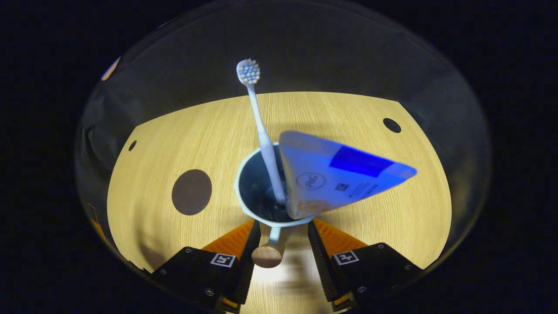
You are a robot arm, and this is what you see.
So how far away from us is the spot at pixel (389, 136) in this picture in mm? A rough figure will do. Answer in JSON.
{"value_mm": 230}
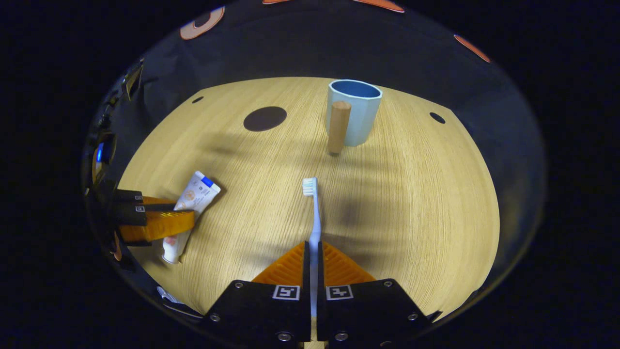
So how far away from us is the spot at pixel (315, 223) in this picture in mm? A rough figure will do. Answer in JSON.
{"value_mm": 163}
